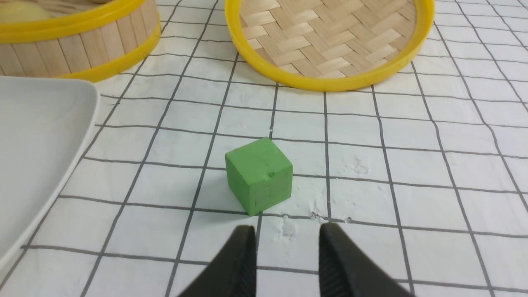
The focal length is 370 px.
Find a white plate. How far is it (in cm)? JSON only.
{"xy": [48, 106], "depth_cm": 32.7}
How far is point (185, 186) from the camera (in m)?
0.28
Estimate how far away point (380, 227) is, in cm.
25.7
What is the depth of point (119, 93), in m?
0.36
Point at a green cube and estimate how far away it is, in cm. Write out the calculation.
Pixel: (259, 166)
Opposite edges: (245, 145), (275, 204)
Span in pixels = sqrt((275 - 245)^2 + (204 - 145)^2) = 66 px
Real span ≈ 4.6 cm
Distance = focal length * real span / span in pixels = 370 * 4.6 / 66 = 25.8 cm
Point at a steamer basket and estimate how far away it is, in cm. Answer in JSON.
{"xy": [85, 44], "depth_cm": 34.5}
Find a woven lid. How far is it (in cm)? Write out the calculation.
Pixel: (323, 38)
Opposite edges: (247, 39), (410, 39)
Span in pixels = 410 - 247 = 163 px
Real span ≈ 17.6 cm
Distance = focal length * real span / span in pixels = 370 * 17.6 / 163 = 40.0 cm
